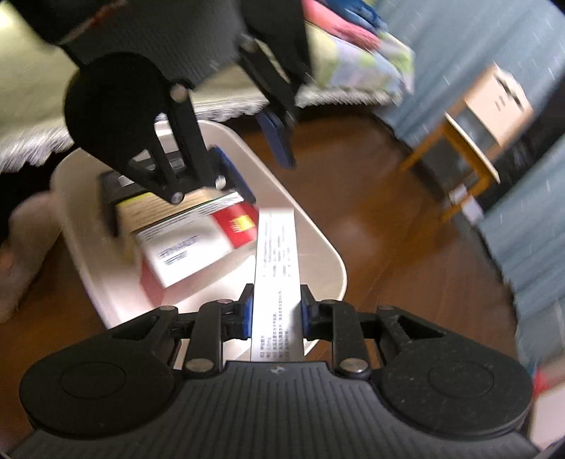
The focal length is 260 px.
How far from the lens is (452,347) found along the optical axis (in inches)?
2.14

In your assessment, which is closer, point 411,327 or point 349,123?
point 411,327

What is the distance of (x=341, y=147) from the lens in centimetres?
112.2

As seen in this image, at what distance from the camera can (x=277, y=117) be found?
126mm

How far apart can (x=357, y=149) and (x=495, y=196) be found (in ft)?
3.704

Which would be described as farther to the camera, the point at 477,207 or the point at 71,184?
the point at 477,207

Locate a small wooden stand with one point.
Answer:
[470, 152]

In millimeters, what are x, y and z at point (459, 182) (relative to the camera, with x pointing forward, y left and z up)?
(1415, -1207, 292)

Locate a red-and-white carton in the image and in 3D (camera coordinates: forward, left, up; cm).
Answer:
(198, 244), at (22.2, 6.8, -1.5)

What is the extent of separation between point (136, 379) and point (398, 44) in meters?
1.732

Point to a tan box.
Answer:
(166,205)

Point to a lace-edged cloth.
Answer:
[32, 148]

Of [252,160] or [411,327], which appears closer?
[411,327]

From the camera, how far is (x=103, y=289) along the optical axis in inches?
9.54

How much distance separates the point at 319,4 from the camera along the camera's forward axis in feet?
2.120

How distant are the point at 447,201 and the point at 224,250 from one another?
1721mm

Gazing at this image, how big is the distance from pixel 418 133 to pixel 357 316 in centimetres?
177.5

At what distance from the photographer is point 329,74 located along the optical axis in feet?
2.463

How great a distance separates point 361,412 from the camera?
38 mm

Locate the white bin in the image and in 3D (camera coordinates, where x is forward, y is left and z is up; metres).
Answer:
[318, 244], at (0.294, -0.047, -0.020)

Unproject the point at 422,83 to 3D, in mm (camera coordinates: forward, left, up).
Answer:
(1337, -947, 929)

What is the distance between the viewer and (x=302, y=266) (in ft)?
1.037
